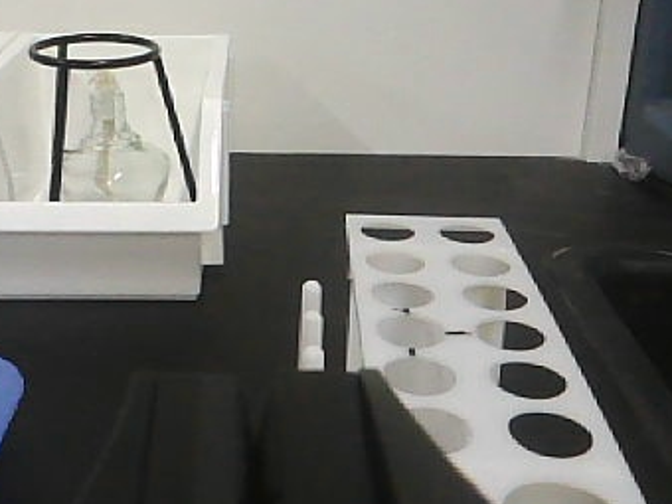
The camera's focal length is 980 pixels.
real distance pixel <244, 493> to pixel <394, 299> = 0.278 metres
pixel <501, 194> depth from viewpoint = 0.738 metres
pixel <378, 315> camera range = 0.355 metres
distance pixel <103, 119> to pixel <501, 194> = 0.306 metres
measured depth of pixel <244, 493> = 0.092 metres
